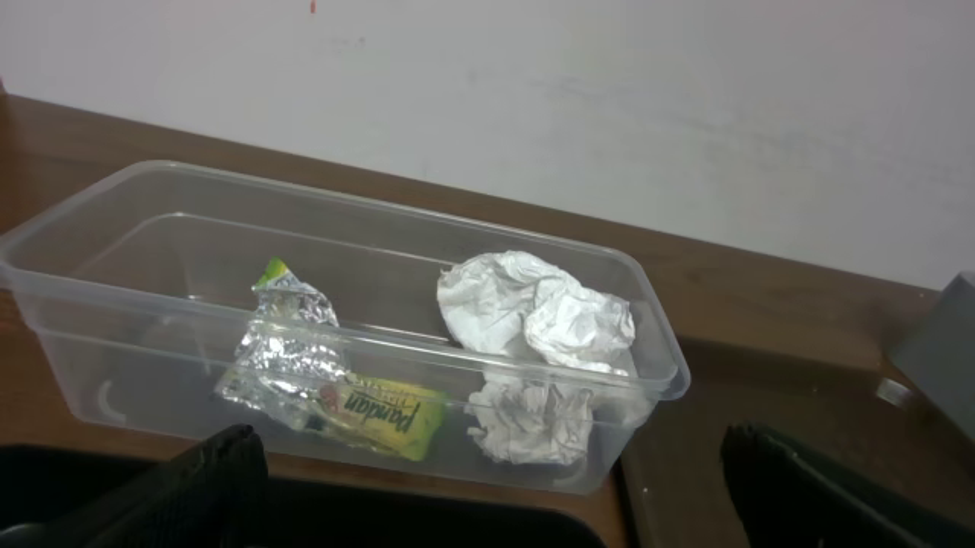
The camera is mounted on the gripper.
**How far are the fingers' ends from the paper at pixel column 533, row 311? Tell me briefly.**
0.222 meters in a straight line.

